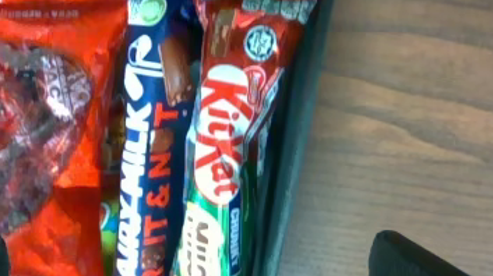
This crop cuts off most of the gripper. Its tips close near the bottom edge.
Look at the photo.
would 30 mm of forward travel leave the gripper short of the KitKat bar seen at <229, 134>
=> Yes
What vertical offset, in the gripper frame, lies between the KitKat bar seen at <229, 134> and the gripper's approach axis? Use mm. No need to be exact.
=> up by 9
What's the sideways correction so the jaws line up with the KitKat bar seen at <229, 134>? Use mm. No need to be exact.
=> right by 13
